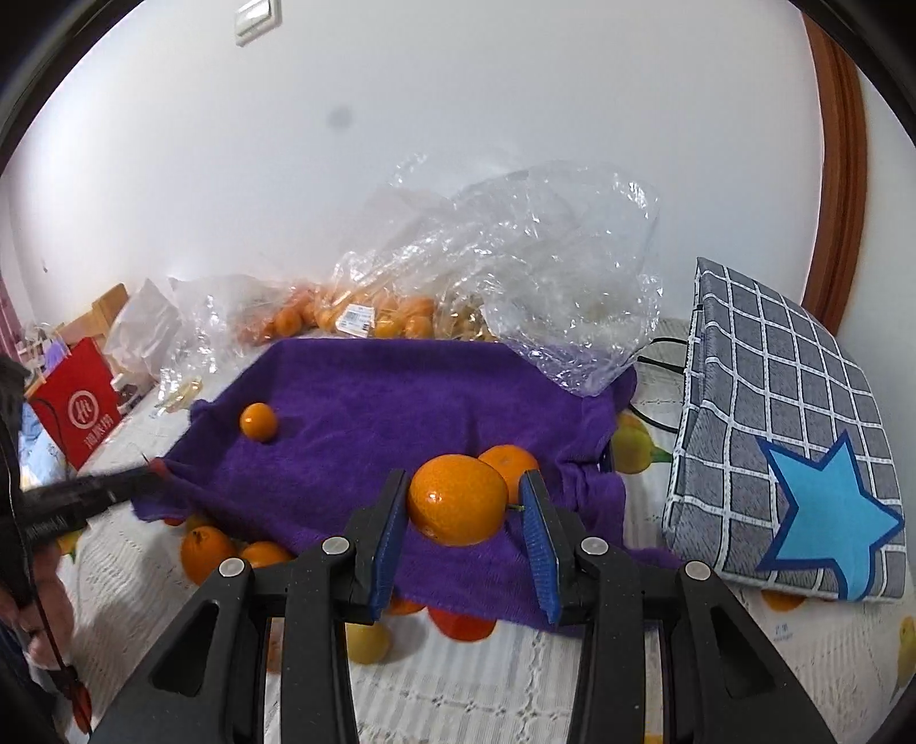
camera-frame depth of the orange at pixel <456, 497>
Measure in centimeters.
10.4

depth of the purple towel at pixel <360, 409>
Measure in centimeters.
29.8

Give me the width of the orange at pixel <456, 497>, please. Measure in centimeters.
3.1

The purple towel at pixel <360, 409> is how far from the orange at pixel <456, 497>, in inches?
8.4

